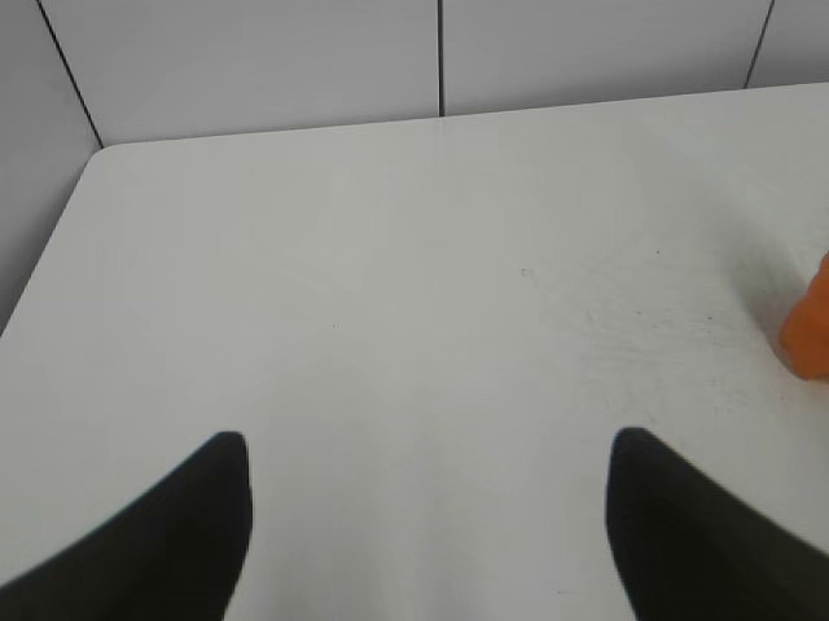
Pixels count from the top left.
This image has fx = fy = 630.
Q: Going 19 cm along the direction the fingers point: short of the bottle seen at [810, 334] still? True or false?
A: True
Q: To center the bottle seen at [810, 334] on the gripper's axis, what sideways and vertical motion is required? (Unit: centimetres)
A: right 24.2 / down 9.3
